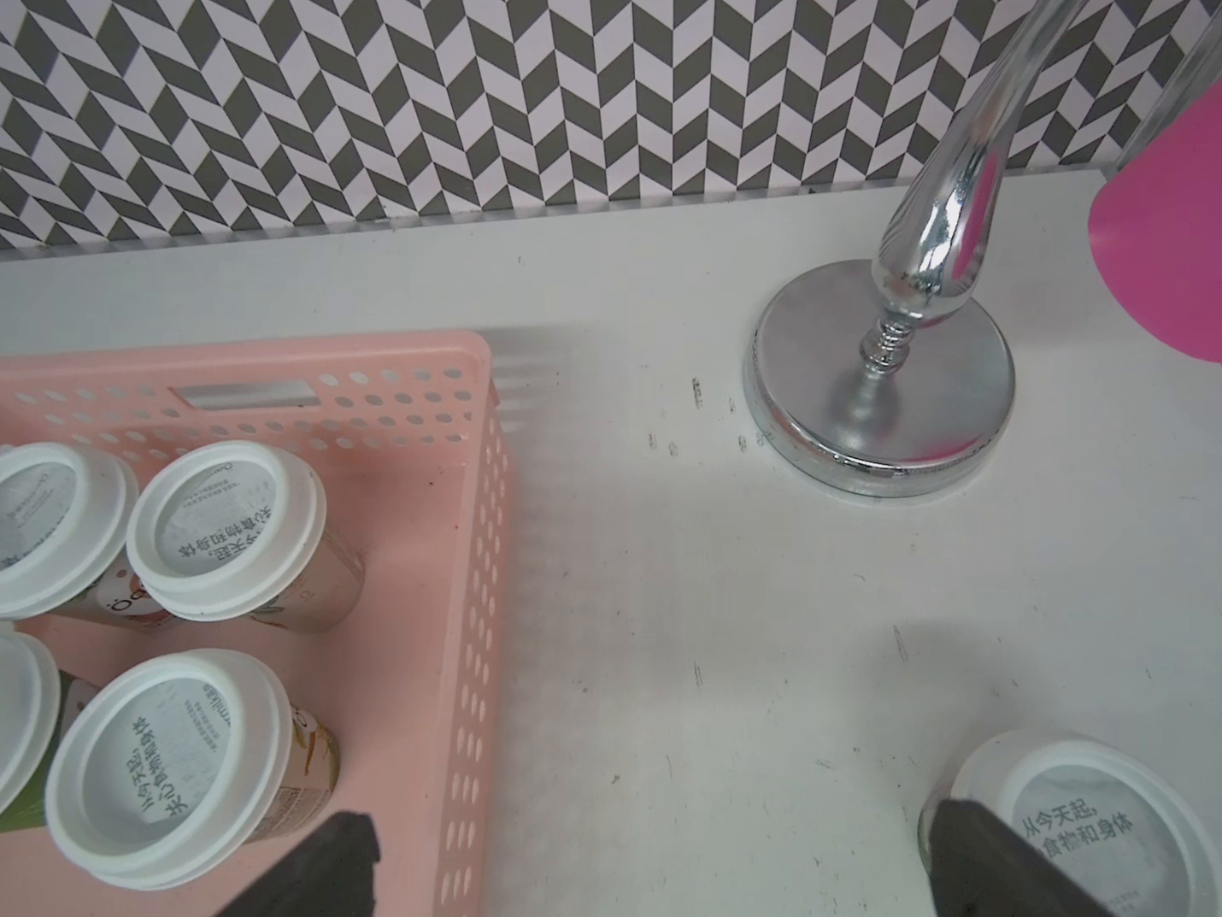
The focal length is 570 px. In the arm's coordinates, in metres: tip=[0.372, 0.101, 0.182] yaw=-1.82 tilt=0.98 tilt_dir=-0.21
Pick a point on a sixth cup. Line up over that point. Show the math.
Sixth cup: at (1113, 851)
Spot straight below the gripper: (640, 840)
Error right in the image: about 0.149 m
Error up in the image: about -0.002 m
Image right, in the arm's axes = (cos(yaw), sin(yaw)) = (cos(-1.82), sin(-1.82)) = (-0.247, -0.969)
Image up, in the arm's axes = (-sin(yaw), cos(yaw)) = (0.969, -0.247)
Move = error right * image right + error up * image up = 0.149 * (-0.247, -0.969) + (-0.002) * (0.969, -0.247) = (-0.039, -0.144) m
Target = tip + move = (0.372, 0.101) + (-0.039, -0.144) = (0.333, -0.043) m
Distance to move = sqrt((-0.039)^2 + (-0.144)^2) = 0.149 m
Lined up to begin with (within 0.02 m)? 0.149 >= 0.02, so no
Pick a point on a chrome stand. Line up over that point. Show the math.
Chrome stand: at (926, 228)
Spot straight below the gripper: (640, 840)
Error right in the image: about 0.132 m
Error up in the image: about 0.224 m
Image right, in the arm's axes = (cos(yaw), sin(yaw)) = (cos(-1.82), sin(-1.82)) = (-0.247, -0.969)
Image up, in the arm's axes = (-sin(yaw), cos(yaw)) = (0.969, -0.247)
Move = error right * image right + error up * image up = 0.132 * (-0.247, -0.969) + 0.224 * (0.969, -0.247) = (0.184, -0.183) m
Target = tip + move = (0.372, 0.101) + (0.184, -0.183) = (0.556, -0.082) m
Distance to move = sqrt(0.184^2 + (-0.183)^2) = 0.260 m
Lined up to begin with (within 0.02 m)? 0.260 >= 0.02, so no
